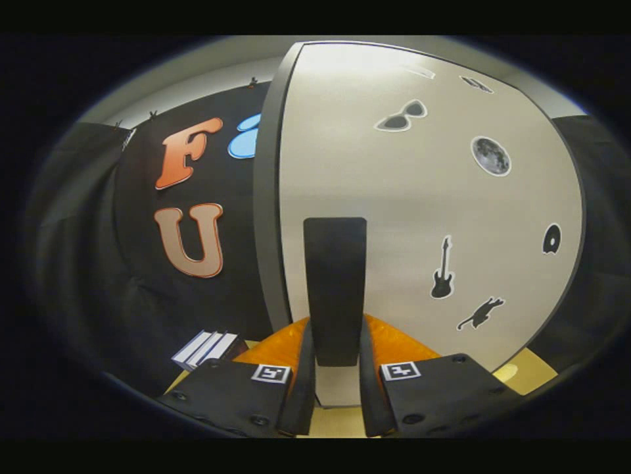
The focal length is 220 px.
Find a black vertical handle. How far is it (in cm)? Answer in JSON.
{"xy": [334, 234], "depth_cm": 10.7}
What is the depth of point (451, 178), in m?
0.137
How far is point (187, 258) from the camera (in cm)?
62.7
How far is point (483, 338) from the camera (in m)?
0.188
